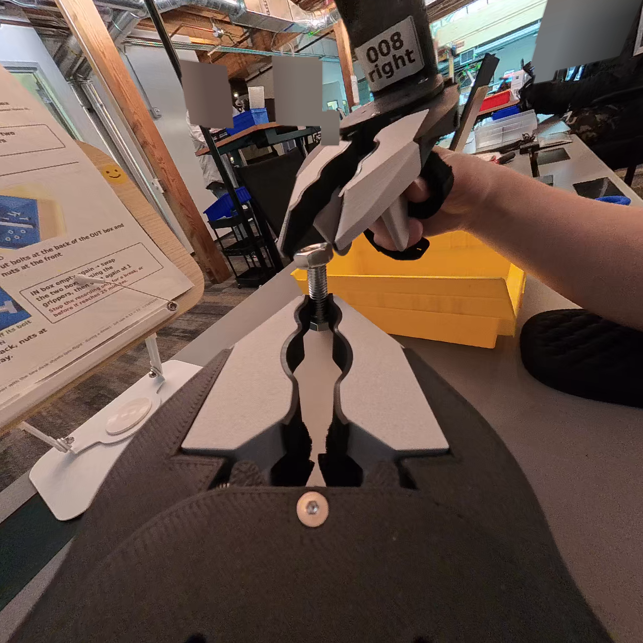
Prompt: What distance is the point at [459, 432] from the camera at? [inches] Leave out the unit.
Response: 2.7

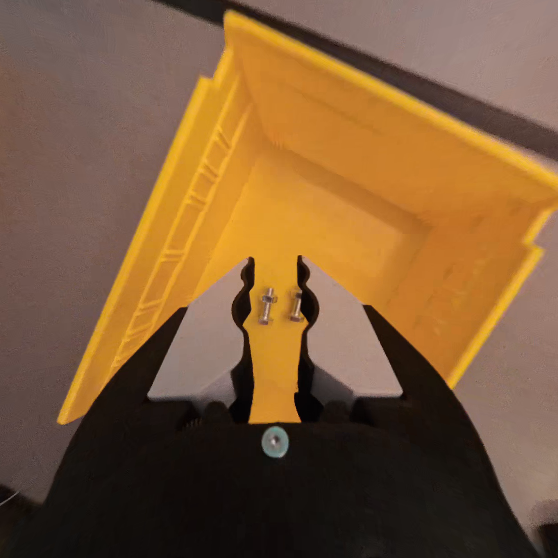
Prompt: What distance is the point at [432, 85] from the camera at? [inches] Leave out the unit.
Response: 8.4

